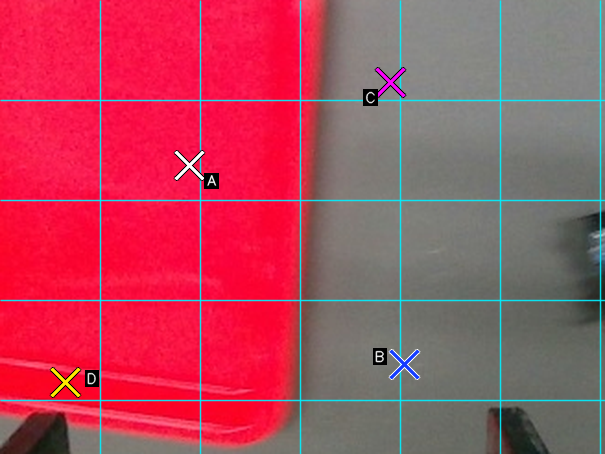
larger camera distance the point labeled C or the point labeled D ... point labeled D
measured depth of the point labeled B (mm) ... 483
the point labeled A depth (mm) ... 454
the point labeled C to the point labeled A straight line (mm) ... 136
